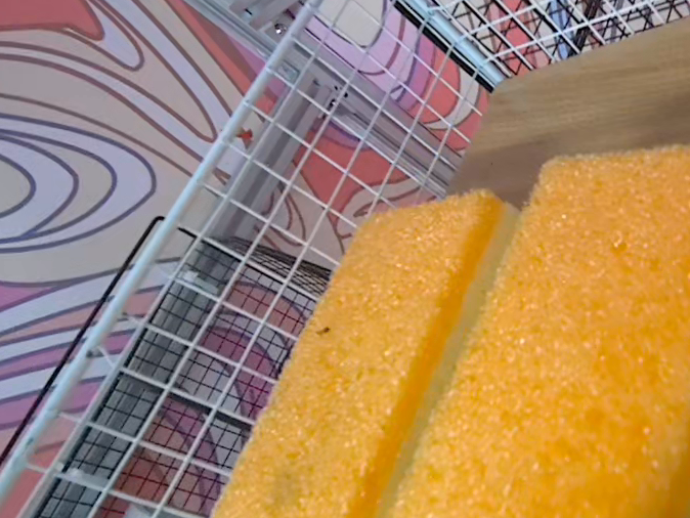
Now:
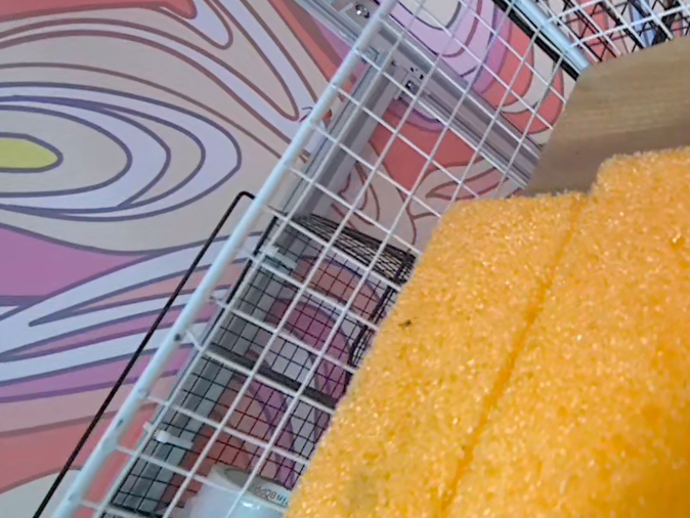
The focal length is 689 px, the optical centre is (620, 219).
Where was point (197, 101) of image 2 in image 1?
[106, 125]
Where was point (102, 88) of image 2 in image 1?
[1, 113]
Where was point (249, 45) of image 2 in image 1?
[161, 66]
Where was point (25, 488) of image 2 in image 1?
out of view
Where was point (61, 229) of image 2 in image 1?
out of view
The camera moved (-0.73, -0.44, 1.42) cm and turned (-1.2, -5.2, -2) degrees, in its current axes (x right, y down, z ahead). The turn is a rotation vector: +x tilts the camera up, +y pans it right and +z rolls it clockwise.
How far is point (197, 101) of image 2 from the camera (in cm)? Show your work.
Match in image 1: (106, 125)
Lens distortion: small, but non-square pixels can throw off triangulation
Depth by eye ≈ 59.6 cm
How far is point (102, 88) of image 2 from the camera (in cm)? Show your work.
Match in image 1: (1, 113)
Lens distortion: small, but non-square pixels can throw off triangulation
Depth by eye ≈ 55.2 cm
